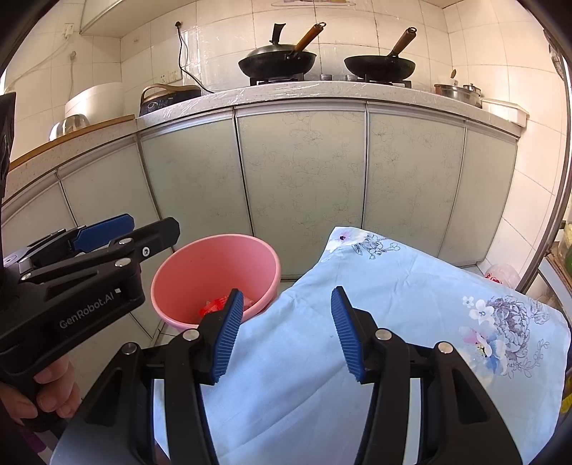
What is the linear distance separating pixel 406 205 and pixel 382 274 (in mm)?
507

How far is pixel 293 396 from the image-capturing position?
0.182 metres

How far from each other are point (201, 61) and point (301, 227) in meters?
1.072

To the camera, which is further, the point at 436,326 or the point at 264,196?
the point at 264,196

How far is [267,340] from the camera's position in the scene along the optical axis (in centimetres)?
24.1

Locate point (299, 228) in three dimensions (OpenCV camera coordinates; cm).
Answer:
(4.3, -2.9, 77.9)

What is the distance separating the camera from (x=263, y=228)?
786 millimetres

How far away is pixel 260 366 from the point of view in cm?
21.3

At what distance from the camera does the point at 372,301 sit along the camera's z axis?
27.8 centimetres

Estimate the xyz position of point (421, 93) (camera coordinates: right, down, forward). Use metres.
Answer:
(0.408, -0.433, 0.469)

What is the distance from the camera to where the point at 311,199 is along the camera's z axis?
2.345 ft

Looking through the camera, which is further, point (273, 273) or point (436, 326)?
point (273, 273)

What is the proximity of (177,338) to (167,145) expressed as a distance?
2.433ft

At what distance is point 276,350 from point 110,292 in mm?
209

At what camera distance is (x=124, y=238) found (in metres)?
0.096

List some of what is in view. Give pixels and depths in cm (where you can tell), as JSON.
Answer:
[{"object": "pink bag", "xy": [501, 274]}, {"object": "light blue flowered tablecloth", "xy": [393, 303], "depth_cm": 26.9}]

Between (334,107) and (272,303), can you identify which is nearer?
(272,303)

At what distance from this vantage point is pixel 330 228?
0.772 m
